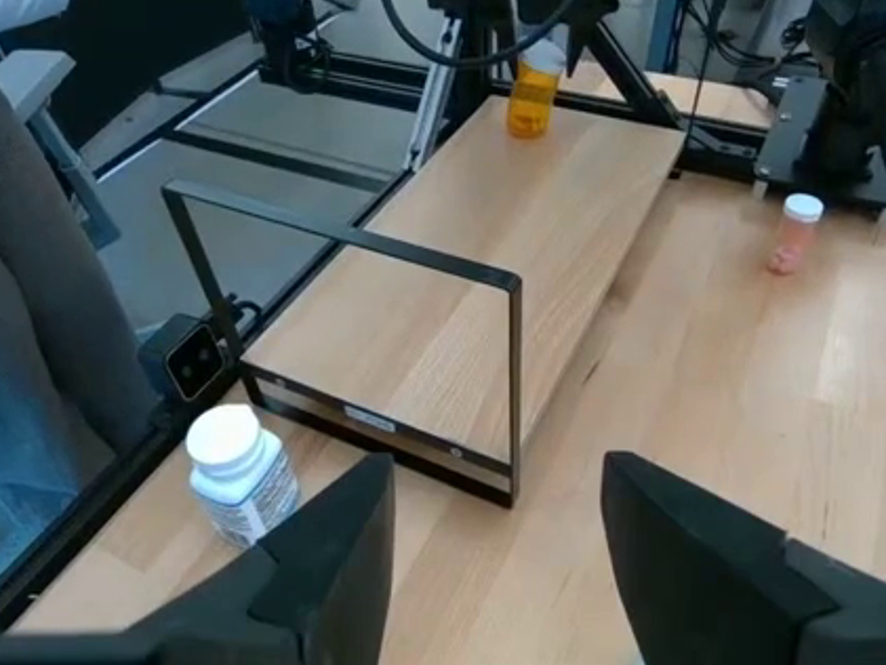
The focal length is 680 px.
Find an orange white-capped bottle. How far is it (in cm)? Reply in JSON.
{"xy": [800, 215], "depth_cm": 51.0}
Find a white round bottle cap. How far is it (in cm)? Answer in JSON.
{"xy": [226, 428], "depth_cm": 36.8}
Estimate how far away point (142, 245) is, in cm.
206.7
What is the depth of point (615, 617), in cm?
37.1
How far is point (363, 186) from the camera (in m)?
2.234
